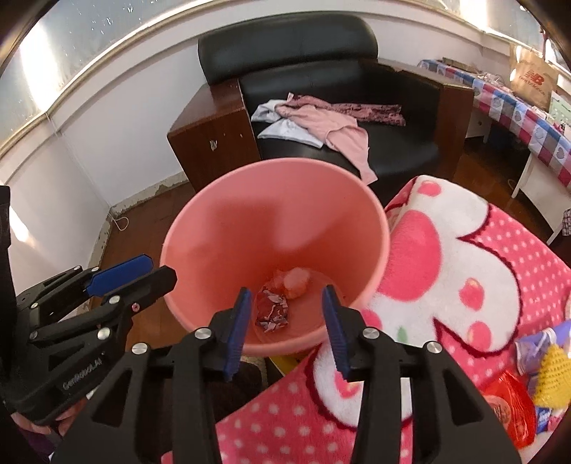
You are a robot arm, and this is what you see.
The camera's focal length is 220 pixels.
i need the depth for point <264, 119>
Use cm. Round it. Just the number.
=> 71
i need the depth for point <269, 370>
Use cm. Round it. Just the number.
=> 54
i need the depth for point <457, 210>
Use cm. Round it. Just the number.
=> 19
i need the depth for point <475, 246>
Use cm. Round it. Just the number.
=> 17
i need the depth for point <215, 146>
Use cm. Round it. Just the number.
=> 43
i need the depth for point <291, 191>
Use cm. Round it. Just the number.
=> 29
